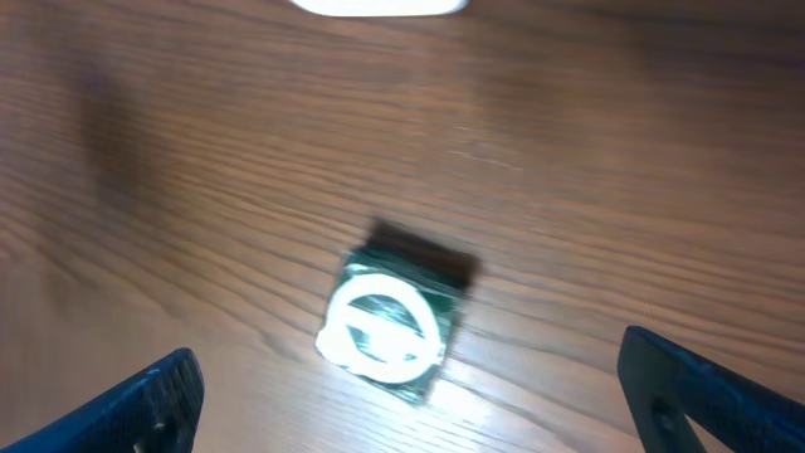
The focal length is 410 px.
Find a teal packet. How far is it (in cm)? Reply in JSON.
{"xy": [398, 293], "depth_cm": 20.2}
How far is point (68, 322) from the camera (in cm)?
31.9
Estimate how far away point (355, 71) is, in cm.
22.0
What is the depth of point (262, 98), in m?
0.24
